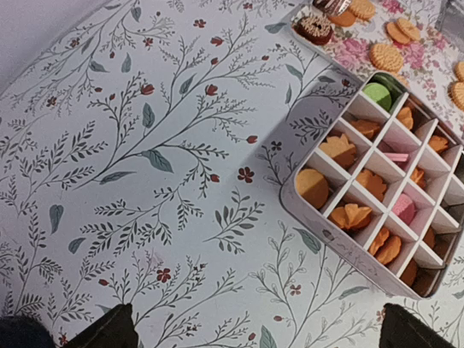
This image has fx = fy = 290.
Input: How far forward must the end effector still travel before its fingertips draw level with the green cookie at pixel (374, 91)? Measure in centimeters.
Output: 25.2
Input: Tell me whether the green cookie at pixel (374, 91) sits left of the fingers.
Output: No
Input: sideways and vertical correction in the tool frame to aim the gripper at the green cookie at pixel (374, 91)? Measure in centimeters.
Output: right by 13.1, then up by 4.5
